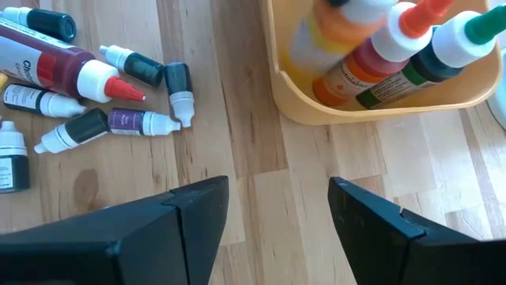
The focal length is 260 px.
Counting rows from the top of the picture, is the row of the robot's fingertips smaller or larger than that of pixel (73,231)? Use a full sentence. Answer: The row number is smaller for the robot's fingertips.
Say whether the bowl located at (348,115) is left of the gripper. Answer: No.
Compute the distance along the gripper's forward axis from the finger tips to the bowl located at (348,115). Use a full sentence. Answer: Looking down the gripper's axis, the fingertips are behind the bowl located at (348,115) by 0.043 meters.
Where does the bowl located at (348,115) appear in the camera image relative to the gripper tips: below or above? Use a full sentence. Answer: In the camera image, the bowl located at (348,115) is above the gripper tips.
